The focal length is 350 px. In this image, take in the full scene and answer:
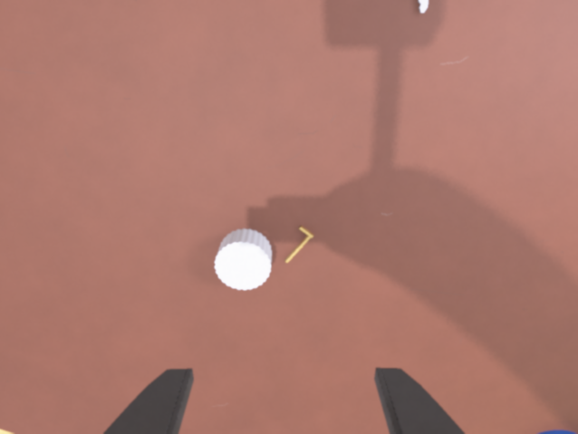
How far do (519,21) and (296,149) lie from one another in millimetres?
169

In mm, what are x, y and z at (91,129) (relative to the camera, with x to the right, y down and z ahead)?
(-144, -64, 257)

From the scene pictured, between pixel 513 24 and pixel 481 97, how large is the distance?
47 millimetres

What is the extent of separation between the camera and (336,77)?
9.61 inches

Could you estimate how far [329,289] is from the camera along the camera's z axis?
31.5 cm

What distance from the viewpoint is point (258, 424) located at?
0.39 meters

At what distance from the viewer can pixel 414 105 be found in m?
0.25

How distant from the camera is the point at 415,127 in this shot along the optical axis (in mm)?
258

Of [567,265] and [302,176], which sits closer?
[302,176]

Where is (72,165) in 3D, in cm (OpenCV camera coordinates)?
(-16.6, -3.9, 26.8)

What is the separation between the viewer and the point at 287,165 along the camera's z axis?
26.9 cm

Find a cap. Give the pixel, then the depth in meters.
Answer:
(244,259), 0.275 meters

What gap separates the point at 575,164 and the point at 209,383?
1.248 ft

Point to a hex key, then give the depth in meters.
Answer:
[301, 244], 0.293 meters

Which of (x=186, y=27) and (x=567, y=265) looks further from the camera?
(x=567, y=265)

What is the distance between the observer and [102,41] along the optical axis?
0.767 feet

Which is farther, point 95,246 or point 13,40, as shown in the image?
point 95,246

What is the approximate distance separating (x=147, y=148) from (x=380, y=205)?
0.19 metres

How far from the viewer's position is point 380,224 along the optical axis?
290 mm
